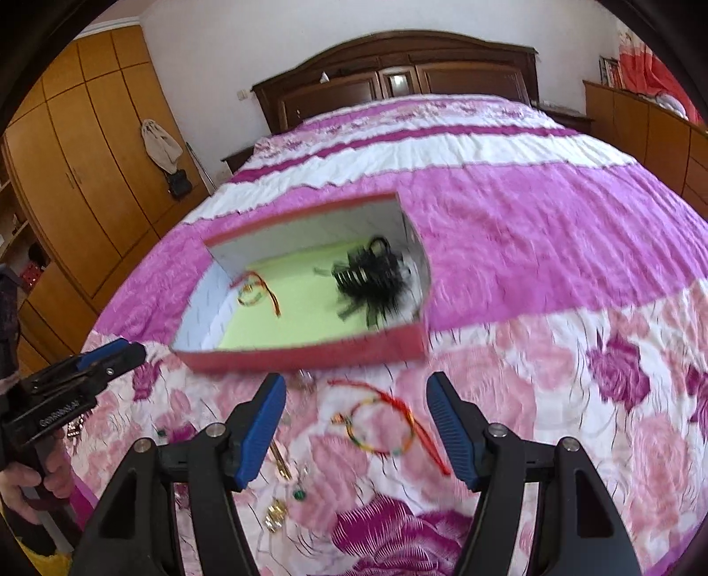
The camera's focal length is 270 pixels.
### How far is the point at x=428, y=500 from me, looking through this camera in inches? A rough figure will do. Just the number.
6

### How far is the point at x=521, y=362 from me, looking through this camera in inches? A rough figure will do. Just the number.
7

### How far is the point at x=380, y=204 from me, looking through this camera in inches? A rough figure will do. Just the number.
11

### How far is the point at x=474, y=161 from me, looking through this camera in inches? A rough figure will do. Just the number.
19

